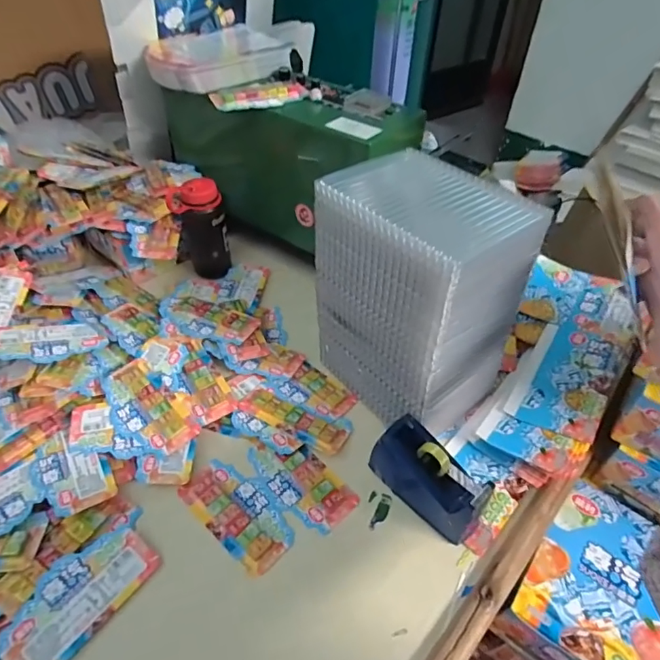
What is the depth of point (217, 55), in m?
0.768
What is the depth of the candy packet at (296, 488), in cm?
58.7
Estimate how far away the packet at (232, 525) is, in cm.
55.9
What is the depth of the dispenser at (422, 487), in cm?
54.9
